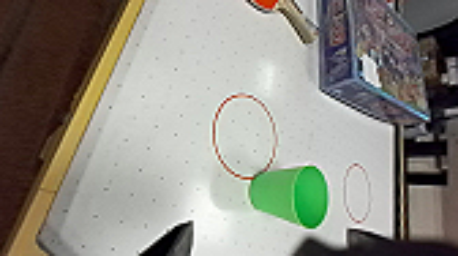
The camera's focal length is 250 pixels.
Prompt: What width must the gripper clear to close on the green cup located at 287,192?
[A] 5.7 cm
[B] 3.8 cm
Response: [A]

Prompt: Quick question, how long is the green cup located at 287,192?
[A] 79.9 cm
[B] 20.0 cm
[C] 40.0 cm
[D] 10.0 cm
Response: [D]

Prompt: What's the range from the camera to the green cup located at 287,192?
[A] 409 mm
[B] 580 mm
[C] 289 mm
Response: [C]

